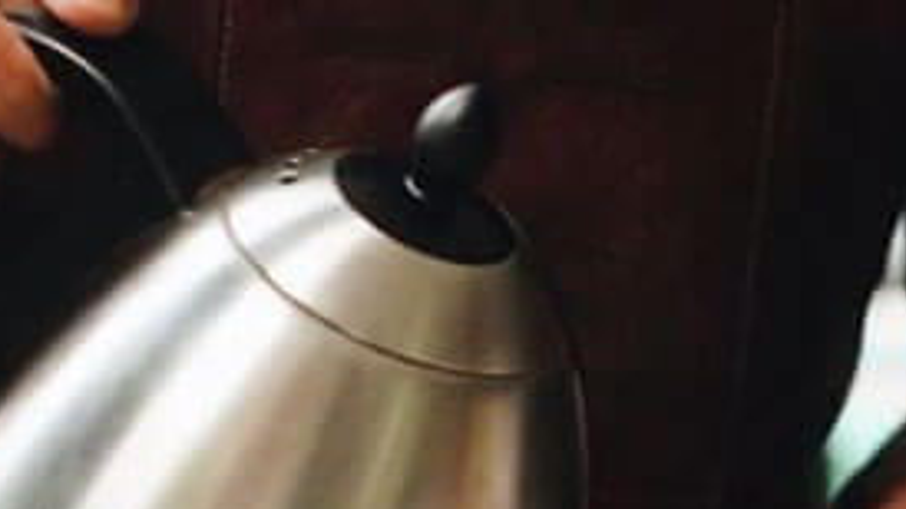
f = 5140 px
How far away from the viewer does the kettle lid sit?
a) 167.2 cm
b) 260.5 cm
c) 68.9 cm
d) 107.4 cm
d
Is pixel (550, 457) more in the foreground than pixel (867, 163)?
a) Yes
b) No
a
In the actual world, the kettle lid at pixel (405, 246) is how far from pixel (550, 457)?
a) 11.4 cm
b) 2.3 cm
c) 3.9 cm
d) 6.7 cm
d
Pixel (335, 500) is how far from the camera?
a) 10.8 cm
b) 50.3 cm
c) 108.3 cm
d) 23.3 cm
c
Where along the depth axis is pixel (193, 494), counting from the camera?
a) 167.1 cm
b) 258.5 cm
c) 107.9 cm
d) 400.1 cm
c
